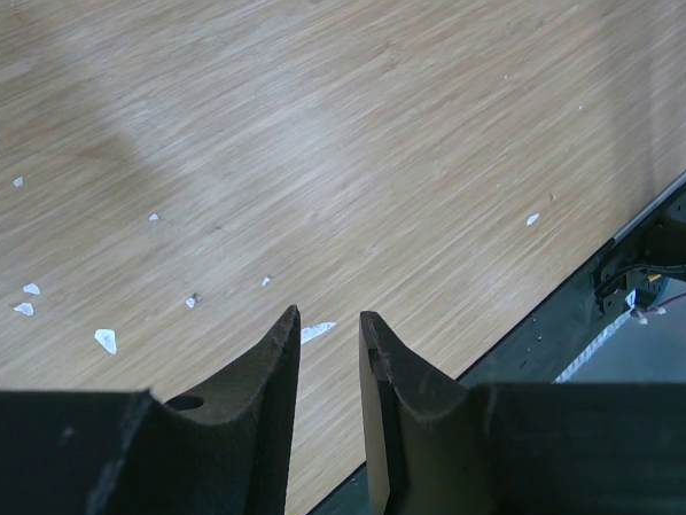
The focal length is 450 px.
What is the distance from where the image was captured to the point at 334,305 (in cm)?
31.4

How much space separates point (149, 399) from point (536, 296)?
0.454 metres

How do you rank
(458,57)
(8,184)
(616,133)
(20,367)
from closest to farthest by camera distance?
(8,184), (20,367), (458,57), (616,133)

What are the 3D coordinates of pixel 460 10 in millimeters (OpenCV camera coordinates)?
(78, -164, 298)

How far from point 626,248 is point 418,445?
0.532 m

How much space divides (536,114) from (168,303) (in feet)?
1.029

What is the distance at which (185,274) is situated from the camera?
253mm

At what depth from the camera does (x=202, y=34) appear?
223mm

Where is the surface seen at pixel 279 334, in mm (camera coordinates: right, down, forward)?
(-16, 19, 114)

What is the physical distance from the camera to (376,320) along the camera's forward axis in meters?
0.124

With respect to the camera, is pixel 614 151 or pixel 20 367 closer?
pixel 20 367

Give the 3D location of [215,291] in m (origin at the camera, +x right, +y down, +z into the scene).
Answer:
(-0.075, 0.020, 0.265)

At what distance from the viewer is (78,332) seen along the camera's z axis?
9.14 inches

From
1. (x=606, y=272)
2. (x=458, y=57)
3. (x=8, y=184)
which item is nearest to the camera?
(x=8, y=184)

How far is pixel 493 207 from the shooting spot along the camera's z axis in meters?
0.370

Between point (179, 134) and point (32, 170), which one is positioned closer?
point (32, 170)

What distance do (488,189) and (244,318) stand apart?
0.216 m

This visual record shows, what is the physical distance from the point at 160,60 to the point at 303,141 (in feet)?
0.285

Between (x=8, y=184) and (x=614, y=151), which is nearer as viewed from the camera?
(x=8, y=184)

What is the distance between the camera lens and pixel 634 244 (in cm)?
49.1

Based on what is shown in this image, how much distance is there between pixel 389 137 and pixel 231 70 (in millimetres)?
111

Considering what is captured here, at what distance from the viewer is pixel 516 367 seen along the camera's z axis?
45.3cm

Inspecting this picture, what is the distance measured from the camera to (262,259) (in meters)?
0.275
